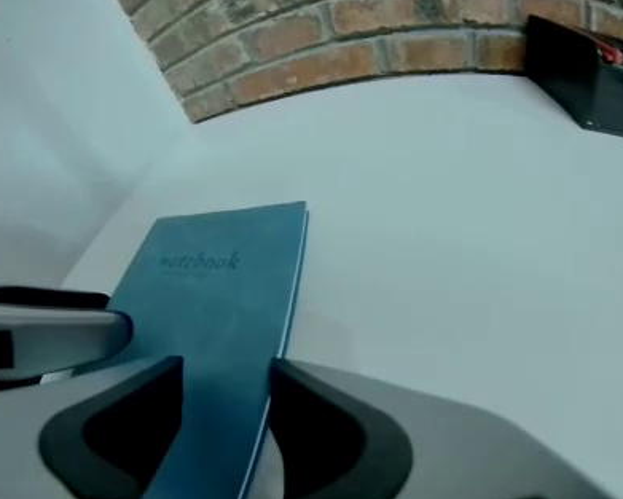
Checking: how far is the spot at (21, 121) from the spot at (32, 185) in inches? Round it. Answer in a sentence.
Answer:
That's roughly 3 inches.
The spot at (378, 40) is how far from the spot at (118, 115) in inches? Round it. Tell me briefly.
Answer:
15 inches or so.
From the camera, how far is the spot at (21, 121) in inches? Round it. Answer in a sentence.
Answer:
The depth is 5 inches.
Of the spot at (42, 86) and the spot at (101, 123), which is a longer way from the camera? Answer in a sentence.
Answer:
The spot at (101, 123) is more distant.
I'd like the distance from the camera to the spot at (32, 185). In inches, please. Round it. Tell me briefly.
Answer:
Approximately 6 inches.
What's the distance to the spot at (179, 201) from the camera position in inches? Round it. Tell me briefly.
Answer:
About 9 inches.
